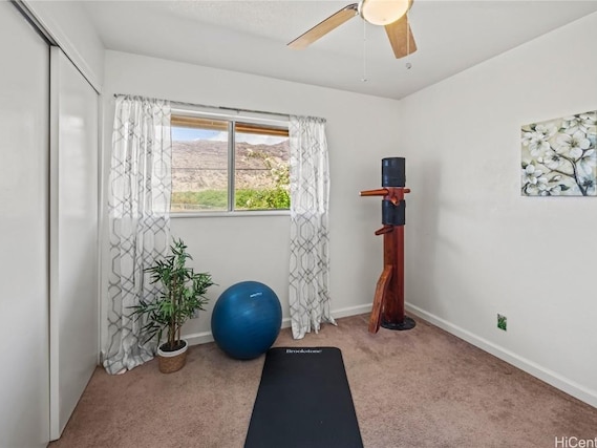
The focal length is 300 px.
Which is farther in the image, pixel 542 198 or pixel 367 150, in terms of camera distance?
pixel 367 150

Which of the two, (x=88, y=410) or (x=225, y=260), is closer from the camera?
(x=88, y=410)

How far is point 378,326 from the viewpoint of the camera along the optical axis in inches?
112

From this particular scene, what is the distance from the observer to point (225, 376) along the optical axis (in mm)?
2233

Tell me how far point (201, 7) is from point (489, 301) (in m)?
3.07

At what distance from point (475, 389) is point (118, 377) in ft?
8.40

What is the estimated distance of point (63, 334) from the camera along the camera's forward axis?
1698 millimetres

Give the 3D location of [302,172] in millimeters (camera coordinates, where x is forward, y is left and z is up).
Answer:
(2920, -46, 506)

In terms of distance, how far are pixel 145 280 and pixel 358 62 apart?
8.34ft

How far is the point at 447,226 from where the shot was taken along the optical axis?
291 centimetres

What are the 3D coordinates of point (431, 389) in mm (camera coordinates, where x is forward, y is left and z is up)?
(2031, -925, -1147)

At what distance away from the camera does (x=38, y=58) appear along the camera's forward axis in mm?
1464

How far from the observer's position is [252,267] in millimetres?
2867

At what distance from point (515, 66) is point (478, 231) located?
1331mm

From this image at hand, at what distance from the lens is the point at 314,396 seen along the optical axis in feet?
6.49

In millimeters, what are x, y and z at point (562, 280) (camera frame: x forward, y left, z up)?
(2011, -1834, -392)

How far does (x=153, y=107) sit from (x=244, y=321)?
1866mm

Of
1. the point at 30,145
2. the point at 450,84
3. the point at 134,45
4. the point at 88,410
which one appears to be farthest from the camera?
the point at 450,84

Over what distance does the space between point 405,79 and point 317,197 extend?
1450 millimetres

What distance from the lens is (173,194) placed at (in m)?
2.68

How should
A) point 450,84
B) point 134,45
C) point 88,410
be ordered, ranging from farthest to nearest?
point 450,84
point 134,45
point 88,410

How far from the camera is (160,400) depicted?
6.46 feet

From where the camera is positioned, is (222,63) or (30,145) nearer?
(30,145)
